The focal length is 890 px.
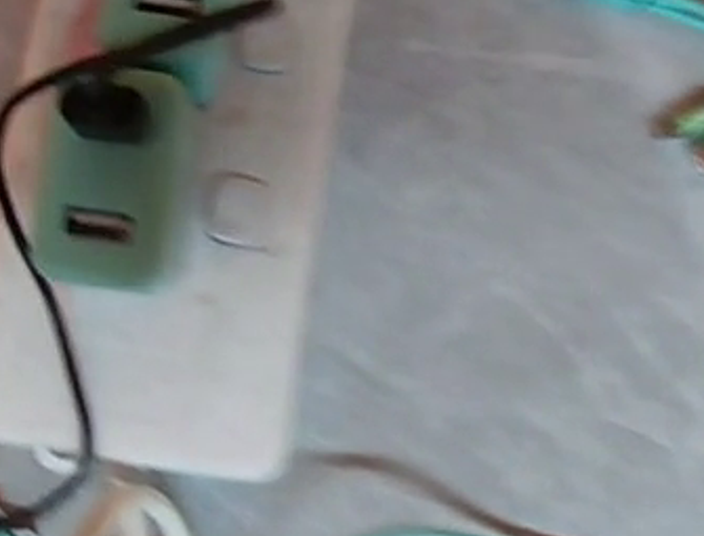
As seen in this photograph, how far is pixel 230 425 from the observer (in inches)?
7.91

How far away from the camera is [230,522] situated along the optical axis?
0.229 meters

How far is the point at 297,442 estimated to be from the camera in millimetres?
233

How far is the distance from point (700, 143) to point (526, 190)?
60 millimetres

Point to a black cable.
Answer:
(17, 228)

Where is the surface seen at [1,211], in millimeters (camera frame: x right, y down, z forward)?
(-85, -13, 200)

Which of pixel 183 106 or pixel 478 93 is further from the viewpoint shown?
pixel 478 93

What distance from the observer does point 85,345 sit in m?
0.196

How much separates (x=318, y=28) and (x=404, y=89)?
0.040m

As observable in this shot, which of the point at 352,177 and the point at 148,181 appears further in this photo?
the point at 352,177

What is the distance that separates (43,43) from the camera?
0.222 meters

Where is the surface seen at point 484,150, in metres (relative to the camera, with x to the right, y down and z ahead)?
(0.037, -0.033, 0.246)

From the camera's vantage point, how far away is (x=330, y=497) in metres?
0.234

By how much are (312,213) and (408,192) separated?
4.2 centimetres

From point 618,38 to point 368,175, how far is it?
8.9 cm

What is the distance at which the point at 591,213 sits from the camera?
249mm

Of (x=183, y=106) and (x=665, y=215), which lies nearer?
(x=183, y=106)

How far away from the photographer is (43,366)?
19.5 centimetres
